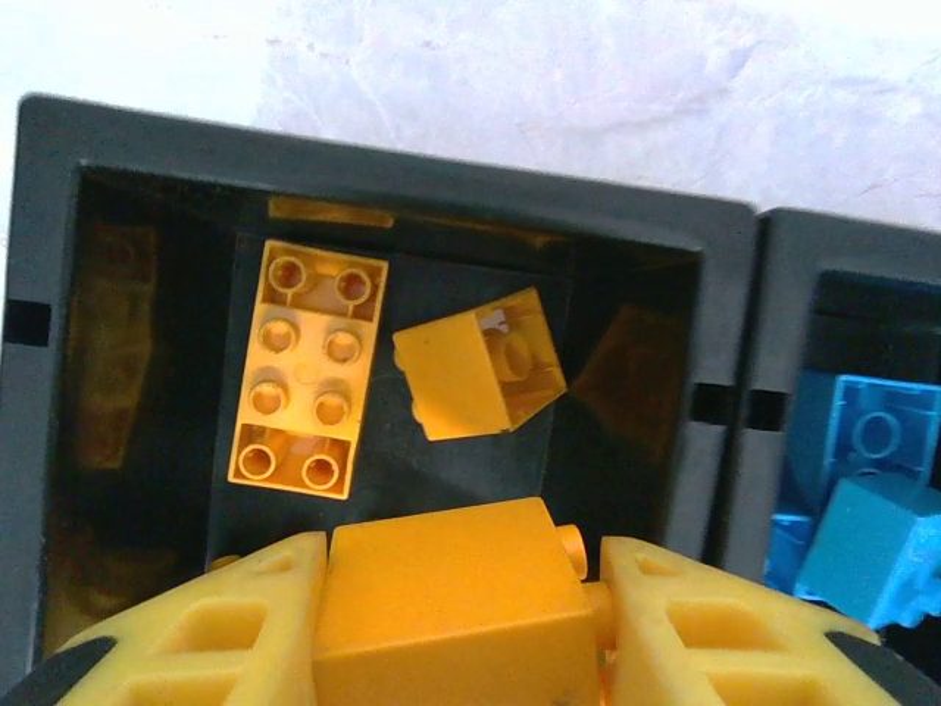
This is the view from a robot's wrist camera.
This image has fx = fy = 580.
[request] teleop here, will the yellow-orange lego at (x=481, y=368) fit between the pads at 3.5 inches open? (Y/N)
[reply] Y.
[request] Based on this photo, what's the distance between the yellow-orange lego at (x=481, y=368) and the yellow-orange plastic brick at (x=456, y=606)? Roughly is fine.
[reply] A string stretched from the yellow-orange lego at (x=481, y=368) to the yellow-orange plastic brick at (x=456, y=606) would measure 3 inches.
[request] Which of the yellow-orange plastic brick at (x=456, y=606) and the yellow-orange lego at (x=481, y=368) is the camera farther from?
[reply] Of the yellow-orange plastic brick at (x=456, y=606) and the yellow-orange lego at (x=481, y=368), the one with the larger depth is the yellow-orange lego.
